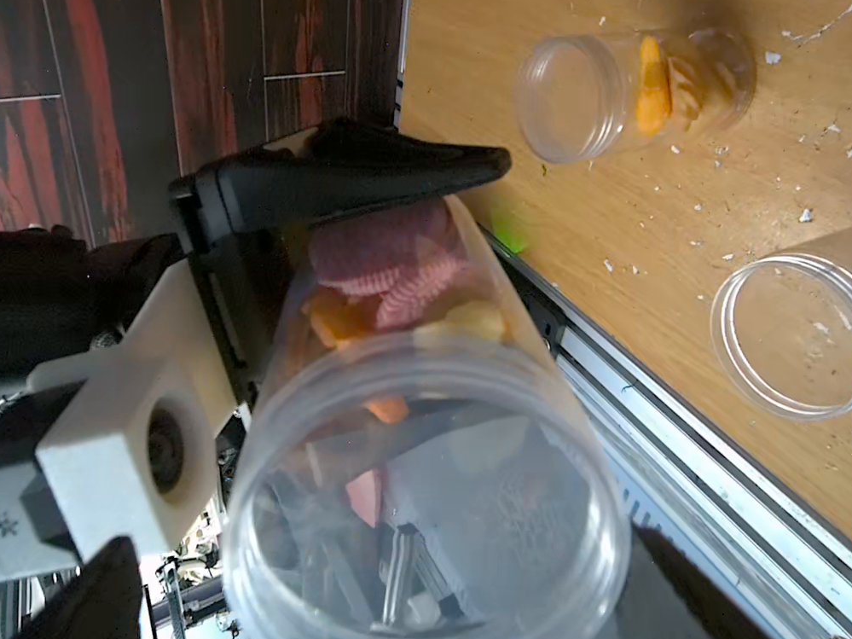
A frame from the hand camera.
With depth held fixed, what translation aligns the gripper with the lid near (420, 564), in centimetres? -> right 0.7cm, up 0.2cm
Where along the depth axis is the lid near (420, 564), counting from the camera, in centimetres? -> 9.3cm
